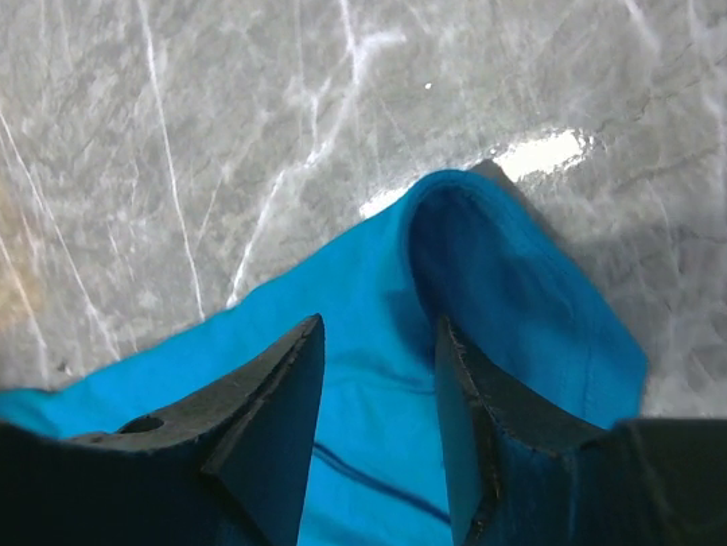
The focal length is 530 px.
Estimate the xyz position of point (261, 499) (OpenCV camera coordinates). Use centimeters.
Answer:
(-1.6, 3.6, 8.6)

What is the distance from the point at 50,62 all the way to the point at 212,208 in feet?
0.493

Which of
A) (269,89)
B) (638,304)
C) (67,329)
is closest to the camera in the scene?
(638,304)

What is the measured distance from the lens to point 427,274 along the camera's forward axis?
6.57 inches

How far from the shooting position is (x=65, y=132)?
31.4 cm

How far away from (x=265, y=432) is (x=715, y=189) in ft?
0.371

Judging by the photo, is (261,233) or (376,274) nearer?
(376,274)

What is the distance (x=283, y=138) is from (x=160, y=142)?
0.276 feet

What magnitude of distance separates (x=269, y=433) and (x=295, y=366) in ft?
0.069

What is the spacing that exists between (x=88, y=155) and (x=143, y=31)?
94 mm

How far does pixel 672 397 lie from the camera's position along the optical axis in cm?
13.8

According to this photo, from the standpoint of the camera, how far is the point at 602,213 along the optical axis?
0.137 metres

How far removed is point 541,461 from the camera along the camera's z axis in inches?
1.64

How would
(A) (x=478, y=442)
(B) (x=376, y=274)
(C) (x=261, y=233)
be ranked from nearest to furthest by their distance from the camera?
(A) (x=478, y=442), (B) (x=376, y=274), (C) (x=261, y=233)

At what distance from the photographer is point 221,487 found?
0.067 meters

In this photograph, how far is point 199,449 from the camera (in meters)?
0.063

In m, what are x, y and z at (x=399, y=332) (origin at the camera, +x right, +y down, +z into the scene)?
(0.012, 0.019, 0.172)

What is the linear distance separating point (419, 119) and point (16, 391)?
498 millimetres

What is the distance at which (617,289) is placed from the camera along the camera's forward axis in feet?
0.457

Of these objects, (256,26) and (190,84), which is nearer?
(256,26)

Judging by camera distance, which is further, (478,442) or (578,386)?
(578,386)

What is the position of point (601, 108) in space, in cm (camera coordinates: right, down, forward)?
(6.1, -4.2, 13.0)

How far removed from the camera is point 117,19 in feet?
0.827
